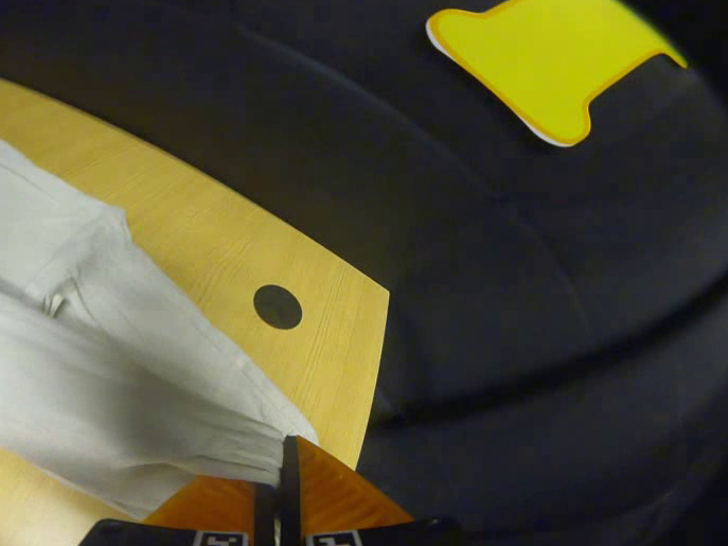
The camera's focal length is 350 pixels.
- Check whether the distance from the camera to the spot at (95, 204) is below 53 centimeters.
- Yep.
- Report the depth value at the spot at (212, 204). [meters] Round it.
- Looks like 0.38 meters.
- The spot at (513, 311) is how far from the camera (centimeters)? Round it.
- Around 45 centimeters.
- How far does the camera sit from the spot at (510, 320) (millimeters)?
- About 455 millimeters from the camera.
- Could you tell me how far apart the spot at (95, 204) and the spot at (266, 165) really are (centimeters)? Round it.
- Roughly 20 centimeters.
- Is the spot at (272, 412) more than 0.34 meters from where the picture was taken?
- Nope.
